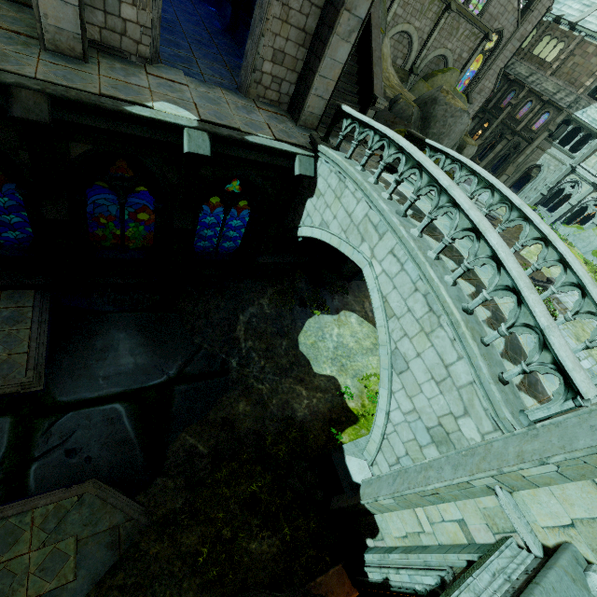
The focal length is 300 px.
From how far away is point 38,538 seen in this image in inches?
253

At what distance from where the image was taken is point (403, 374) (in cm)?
697

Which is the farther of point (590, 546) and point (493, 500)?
point (493, 500)

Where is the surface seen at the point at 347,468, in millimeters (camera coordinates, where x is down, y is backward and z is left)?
(4576, -8023, -1316)

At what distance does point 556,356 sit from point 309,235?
7128 mm

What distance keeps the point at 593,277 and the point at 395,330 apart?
108 feet

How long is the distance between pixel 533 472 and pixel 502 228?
6034 mm

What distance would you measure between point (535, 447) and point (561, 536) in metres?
1.39

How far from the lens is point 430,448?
6.45m

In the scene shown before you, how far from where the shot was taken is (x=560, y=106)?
30.8 meters

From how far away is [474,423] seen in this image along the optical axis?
18.5ft

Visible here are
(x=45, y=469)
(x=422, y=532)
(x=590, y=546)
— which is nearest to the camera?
(x=590, y=546)

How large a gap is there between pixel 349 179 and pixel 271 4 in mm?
5299

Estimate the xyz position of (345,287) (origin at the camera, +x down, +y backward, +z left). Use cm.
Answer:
(-57, -1573, -248)

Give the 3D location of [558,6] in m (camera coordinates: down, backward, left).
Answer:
(-31.24, -31.89, -27.75)

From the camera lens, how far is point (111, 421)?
8.48m

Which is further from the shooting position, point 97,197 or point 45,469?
point 97,197

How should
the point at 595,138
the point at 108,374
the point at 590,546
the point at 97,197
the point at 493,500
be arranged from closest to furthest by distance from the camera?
1. the point at 590,546
2. the point at 493,500
3. the point at 108,374
4. the point at 97,197
5. the point at 595,138

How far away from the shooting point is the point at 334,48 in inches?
341

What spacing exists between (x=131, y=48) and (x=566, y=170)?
42861 millimetres

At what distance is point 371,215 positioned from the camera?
7.58 meters

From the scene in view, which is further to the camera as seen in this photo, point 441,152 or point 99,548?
point 441,152

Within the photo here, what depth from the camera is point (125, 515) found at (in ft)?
23.6
